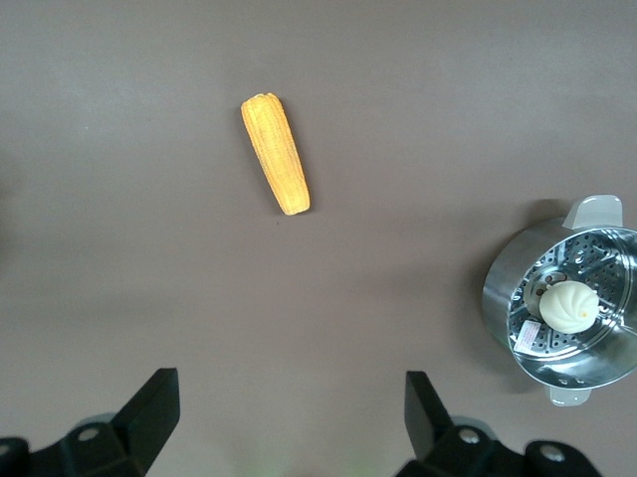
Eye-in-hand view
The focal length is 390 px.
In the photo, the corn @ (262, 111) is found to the left of the gripper.
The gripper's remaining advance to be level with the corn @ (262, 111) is 13 in.
